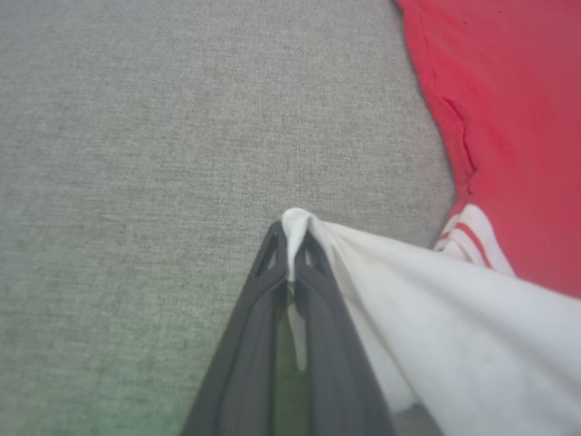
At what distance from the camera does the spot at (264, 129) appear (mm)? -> Its depth is about 133 mm.
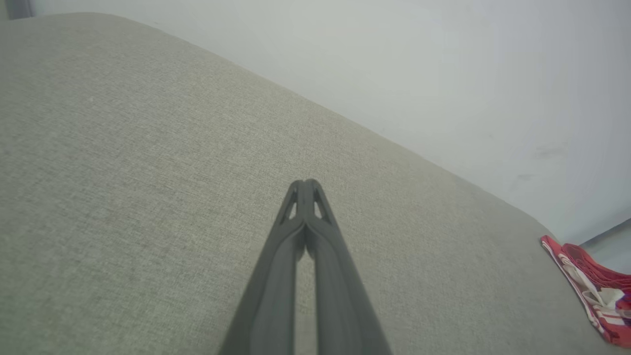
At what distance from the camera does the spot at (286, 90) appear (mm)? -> Its depth is about 430 mm.
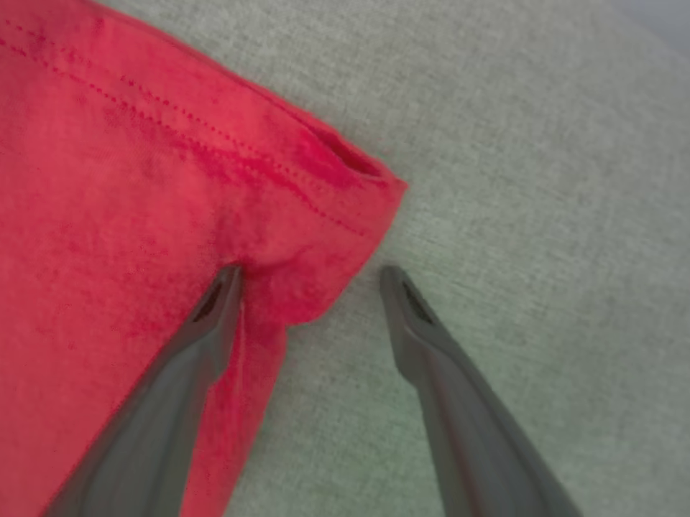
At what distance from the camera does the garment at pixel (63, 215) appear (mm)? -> Its depth is about 96 mm.
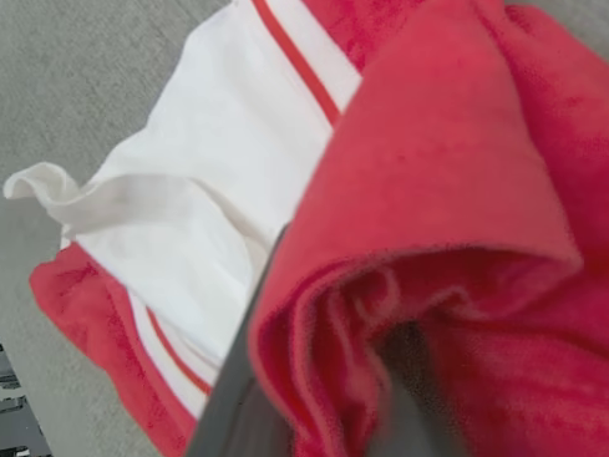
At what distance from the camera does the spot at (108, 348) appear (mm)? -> Its depth is about 193 mm.
